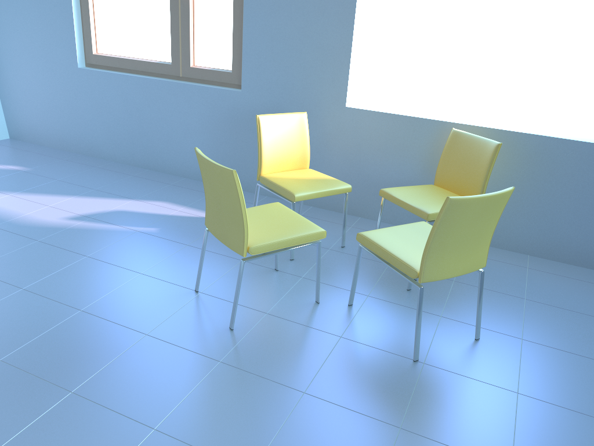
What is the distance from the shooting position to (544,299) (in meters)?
2.59

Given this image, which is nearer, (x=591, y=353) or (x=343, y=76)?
(x=591, y=353)

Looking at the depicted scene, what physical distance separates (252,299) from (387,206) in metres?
1.32

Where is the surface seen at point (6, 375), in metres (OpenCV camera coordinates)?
(-1.03, 0.54, 1.83)

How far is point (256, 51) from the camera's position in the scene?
11.1ft

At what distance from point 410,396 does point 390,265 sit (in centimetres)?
52

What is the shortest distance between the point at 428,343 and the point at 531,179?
1320mm

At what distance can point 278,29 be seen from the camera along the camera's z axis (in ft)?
10.7

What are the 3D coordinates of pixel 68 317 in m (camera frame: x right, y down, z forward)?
(-0.97, 0.40, 2.18)

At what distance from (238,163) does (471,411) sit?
7.97 feet

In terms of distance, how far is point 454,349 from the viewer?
215 cm

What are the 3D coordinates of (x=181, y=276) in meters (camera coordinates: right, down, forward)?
(-0.58, 0.26, 2.56)

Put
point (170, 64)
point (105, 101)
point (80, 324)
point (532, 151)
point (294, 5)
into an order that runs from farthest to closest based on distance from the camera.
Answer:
point (105, 101) → point (170, 64) → point (294, 5) → point (532, 151) → point (80, 324)

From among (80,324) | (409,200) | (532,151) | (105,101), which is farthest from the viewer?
(105,101)

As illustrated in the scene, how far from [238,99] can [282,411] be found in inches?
92.8

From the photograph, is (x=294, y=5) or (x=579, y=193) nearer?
(x=579, y=193)

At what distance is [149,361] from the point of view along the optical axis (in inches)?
76.8

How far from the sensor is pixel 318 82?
3.27 metres

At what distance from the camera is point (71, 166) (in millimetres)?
4018

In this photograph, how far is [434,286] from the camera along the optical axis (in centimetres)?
265

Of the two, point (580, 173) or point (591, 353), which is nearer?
point (591, 353)

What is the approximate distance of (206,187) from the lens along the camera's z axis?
2.19m

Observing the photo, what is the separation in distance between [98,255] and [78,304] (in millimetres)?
476
